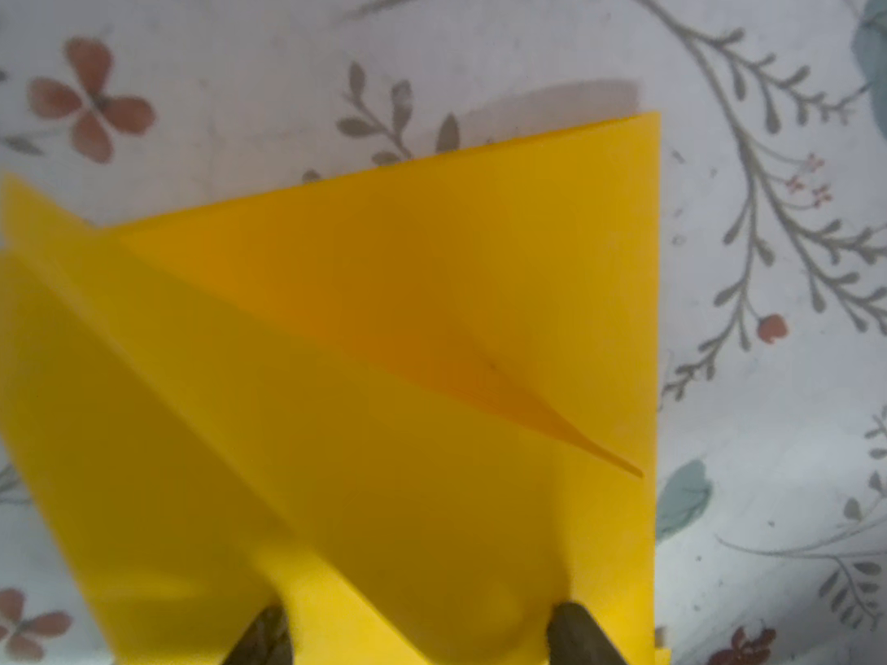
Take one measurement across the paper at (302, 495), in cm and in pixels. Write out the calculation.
Physical size ≈ 9.9 cm
Edge pixels: (46, 522), (656, 460)
Size in pixels = √((656 − 46)² + (522 − 460)²) = 613 px
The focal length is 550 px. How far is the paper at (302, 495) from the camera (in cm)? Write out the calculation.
Depth = focal length × physical size / size in pixels = 550 × 9.9 / 613 = 8.9 cm
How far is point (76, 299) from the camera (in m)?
0.070
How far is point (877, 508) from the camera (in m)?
0.118
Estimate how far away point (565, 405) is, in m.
0.090
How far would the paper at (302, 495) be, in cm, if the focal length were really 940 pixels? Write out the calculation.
Depth = focal length × physical size / size in pixels = 940 × 9.9 / 613 = 15.2 cm
